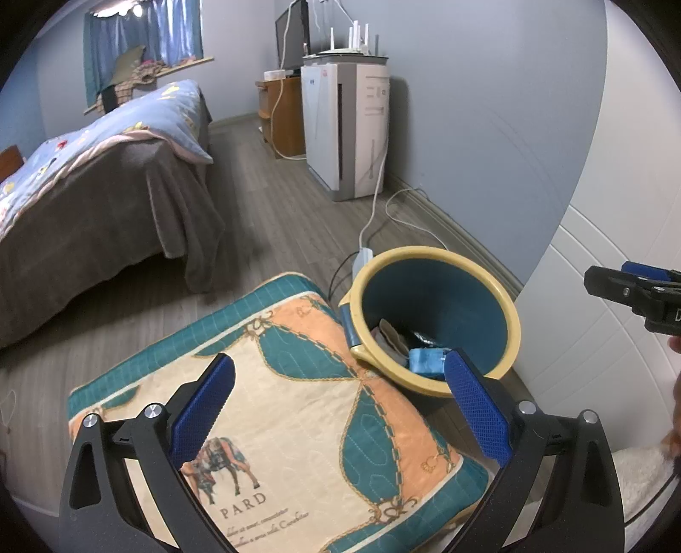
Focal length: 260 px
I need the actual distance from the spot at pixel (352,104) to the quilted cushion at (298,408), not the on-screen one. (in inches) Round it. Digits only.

36

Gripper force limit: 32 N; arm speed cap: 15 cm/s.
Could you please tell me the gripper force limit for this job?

32 N

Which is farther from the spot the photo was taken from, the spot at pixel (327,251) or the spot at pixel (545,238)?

spot at pixel (327,251)

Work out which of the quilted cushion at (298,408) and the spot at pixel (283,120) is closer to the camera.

quilted cushion at (298,408)

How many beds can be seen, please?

One bed

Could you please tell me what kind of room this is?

A bedroom

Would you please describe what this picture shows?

A gripper is held over a patterned teal, cream and orange cushion on a wood-look floor, beside an open bin with a yellow rim, with a bed and a white appliance further back.

